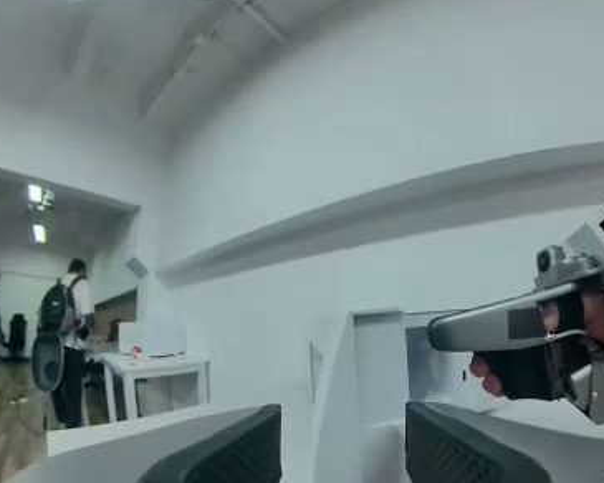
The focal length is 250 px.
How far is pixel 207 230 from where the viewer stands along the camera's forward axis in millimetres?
1623

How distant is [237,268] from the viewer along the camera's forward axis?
157.8cm

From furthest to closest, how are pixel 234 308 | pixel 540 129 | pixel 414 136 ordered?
pixel 234 308 → pixel 414 136 → pixel 540 129

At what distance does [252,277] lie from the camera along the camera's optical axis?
4.815ft

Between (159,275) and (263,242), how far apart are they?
51.52 inches

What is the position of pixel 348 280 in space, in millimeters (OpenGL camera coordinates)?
(197, -166, -1052)

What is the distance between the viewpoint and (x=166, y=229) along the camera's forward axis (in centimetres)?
214.6

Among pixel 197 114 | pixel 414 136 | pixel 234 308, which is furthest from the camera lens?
pixel 197 114

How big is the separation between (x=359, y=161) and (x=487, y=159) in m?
0.473

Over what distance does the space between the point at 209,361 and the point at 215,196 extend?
1.119 m

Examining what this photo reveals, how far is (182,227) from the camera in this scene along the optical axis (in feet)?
6.236

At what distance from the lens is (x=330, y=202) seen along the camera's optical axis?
1.017 m

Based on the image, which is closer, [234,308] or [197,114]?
[234,308]

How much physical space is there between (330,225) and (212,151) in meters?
1.227

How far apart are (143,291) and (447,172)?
2.576m

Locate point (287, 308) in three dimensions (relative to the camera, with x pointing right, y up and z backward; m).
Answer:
(-0.081, -0.336, -1.243)

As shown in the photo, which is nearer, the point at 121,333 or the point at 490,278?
the point at 490,278

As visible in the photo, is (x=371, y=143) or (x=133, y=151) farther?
(x=133, y=151)

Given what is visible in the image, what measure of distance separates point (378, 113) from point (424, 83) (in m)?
0.227

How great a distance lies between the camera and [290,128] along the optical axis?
1329 millimetres

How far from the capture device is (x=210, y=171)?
180.8 centimetres

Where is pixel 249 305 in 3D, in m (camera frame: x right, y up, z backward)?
(-0.316, -0.365, -1.439)

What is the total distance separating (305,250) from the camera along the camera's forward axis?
1.248m
